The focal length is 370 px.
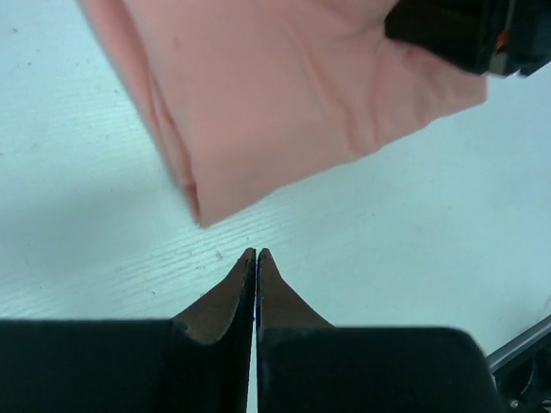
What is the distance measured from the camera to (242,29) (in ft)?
0.736

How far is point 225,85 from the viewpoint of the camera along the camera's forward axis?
22.9cm

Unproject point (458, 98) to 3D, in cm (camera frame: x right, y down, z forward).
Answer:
(12.6, -7.5, 25.4)

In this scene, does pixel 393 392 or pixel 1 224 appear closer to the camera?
pixel 393 392

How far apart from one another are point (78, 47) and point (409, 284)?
12.31 inches

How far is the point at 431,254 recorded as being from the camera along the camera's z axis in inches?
13.55

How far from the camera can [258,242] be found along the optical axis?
267mm

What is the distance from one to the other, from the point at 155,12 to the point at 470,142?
298mm

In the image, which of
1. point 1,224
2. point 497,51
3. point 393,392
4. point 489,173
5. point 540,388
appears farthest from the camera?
point 540,388

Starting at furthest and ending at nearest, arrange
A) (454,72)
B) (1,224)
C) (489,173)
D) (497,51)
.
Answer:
(489,173), (454,72), (1,224), (497,51)

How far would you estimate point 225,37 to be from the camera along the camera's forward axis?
22.2 centimetres

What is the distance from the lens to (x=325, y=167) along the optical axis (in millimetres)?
282

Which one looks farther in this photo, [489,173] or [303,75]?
[489,173]

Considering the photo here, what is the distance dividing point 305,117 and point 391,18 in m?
0.079

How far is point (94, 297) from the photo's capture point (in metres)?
0.223

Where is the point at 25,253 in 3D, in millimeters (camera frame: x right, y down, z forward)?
(-142, 26, 205)

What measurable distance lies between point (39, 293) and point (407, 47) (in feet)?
0.893

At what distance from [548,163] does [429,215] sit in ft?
0.619

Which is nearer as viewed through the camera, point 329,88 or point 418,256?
point 329,88

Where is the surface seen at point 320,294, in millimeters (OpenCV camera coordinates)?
(36, 71, 294)

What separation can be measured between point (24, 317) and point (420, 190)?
1.019 feet

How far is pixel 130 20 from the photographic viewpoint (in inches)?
8.27

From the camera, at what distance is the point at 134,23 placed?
207 millimetres
